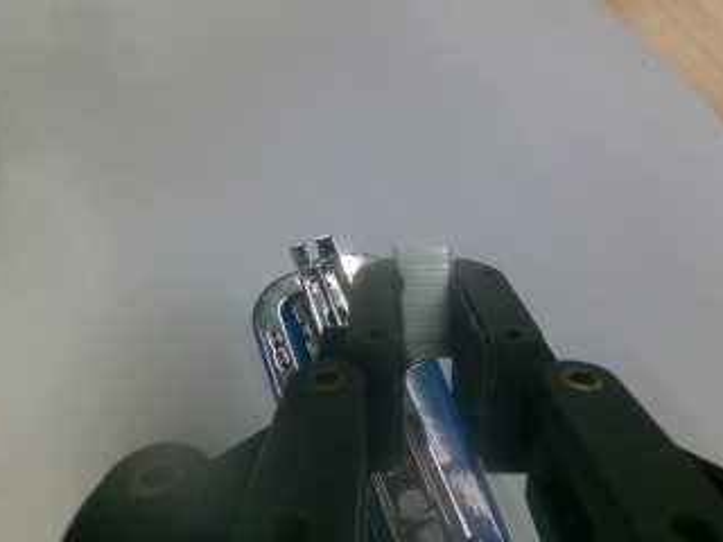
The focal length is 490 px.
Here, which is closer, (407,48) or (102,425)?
(102,425)

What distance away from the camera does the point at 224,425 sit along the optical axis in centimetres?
17.4

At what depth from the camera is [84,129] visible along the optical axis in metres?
0.24

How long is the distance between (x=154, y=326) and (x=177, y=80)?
13.4 cm

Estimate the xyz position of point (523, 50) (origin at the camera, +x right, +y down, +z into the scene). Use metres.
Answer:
(0.085, -0.115, 0.253)

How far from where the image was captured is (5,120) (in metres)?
0.24

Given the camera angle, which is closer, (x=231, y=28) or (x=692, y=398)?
(x=692, y=398)

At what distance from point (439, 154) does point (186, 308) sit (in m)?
0.13

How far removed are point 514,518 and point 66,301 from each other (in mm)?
185

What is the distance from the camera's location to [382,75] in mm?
248

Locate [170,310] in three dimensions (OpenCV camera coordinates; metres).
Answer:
(-0.075, 0.015, 0.195)

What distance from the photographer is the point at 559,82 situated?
24.2 centimetres

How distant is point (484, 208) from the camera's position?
210 millimetres

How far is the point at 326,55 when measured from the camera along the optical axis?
256 mm

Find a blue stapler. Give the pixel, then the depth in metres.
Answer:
(294, 315), 0.172 metres

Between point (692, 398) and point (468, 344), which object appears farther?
point (692, 398)

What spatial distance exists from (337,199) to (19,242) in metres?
0.14

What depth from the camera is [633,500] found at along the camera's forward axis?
4.8cm
